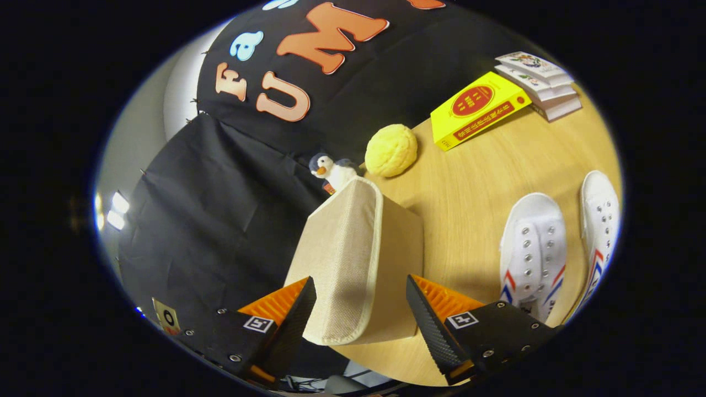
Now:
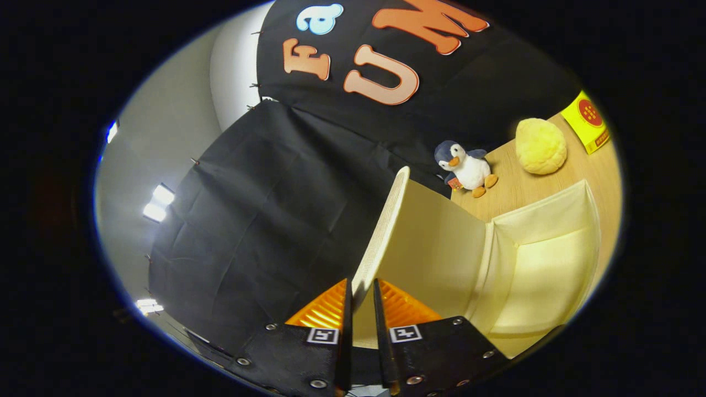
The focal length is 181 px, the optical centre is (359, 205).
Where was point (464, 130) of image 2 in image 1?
[348, 139]
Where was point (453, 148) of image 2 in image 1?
[320, 159]
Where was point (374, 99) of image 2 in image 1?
[278, 117]
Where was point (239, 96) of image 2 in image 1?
[182, 109]
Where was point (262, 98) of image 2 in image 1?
[199, 112]
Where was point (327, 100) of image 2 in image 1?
[247, 115]
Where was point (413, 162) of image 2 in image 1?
hidden
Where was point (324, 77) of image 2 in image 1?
[242, 98]
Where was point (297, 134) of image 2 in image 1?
[221, 147]
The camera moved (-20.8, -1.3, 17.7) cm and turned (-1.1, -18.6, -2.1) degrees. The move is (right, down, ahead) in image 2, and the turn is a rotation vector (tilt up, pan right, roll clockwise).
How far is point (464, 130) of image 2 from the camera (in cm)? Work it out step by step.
In image 1: (348, 139)
Lens distortion: too large to triangulate
Depth ≈ 63.4 cm
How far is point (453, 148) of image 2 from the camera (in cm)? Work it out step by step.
In image 1: (320, 159)
Lens distortion: too large to triangulate
Depth ≈ 47.4 cm
